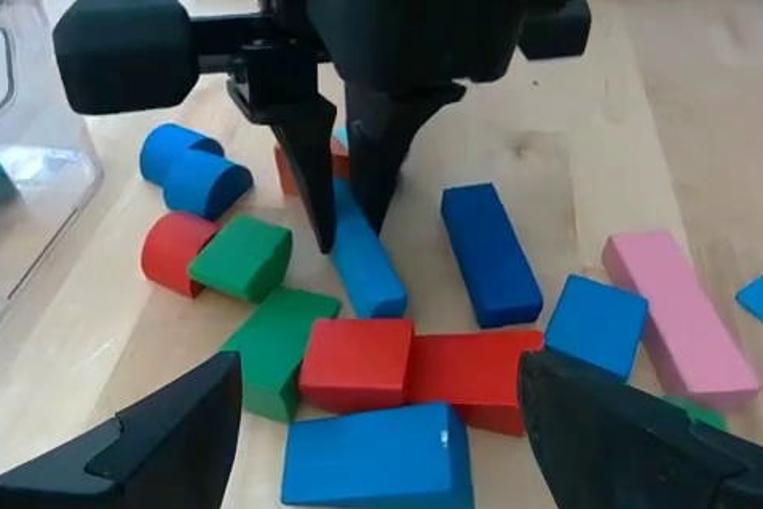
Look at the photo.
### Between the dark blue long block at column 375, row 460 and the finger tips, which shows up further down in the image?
the dark blue long block at column 375, row 460

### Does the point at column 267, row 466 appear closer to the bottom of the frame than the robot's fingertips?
yes

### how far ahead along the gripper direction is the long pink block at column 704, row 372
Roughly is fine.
6 centimeters

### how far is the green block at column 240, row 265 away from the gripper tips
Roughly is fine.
12 centimeters

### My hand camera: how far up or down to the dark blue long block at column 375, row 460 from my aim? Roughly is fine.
down: 5 centimeters

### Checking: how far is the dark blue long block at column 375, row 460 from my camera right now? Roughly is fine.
16 centimeters

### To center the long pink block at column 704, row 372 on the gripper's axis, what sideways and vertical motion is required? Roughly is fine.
right: 12 centimeters; down: 3 centimeters

